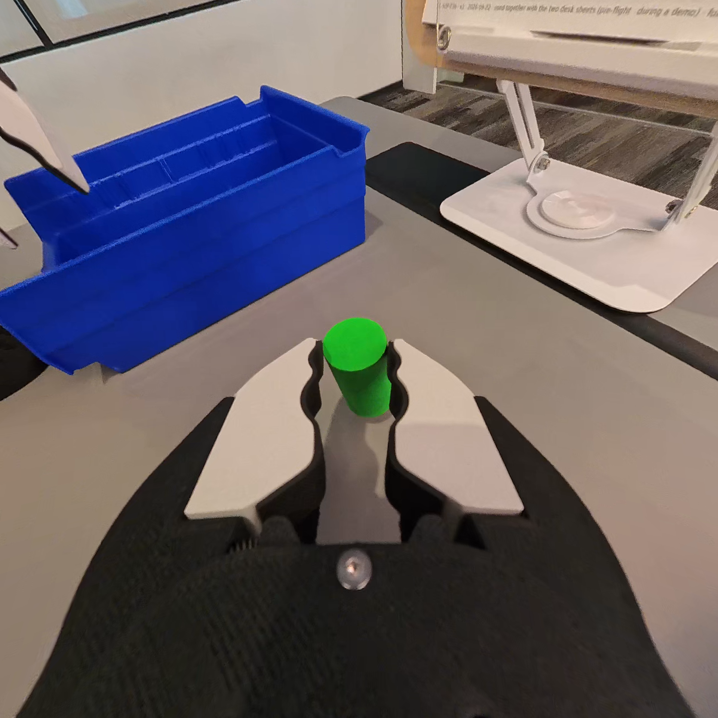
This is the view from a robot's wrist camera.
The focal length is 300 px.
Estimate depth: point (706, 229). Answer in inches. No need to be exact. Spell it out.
Ten inches
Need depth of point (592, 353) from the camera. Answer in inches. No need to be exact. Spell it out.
Eight inches
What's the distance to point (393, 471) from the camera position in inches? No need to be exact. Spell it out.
Three inches
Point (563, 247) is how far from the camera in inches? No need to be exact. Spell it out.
Eleven inches
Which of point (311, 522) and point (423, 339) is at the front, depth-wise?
Point (311, 522)
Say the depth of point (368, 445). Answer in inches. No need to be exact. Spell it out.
Eight inches
